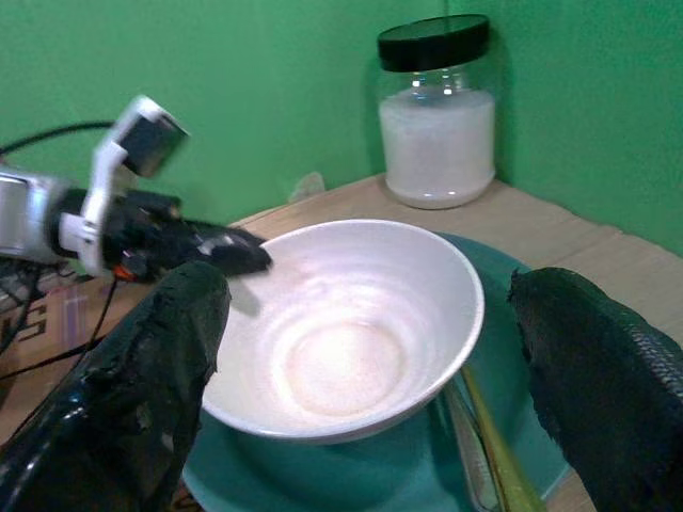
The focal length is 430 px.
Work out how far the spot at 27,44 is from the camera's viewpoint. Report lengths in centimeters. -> 35.4
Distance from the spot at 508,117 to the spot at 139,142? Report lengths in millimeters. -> 322
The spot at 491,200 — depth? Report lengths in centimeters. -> 41.7
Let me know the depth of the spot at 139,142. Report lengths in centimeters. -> 25.1
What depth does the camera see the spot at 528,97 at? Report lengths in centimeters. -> 37.5
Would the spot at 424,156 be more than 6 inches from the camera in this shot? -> Yes
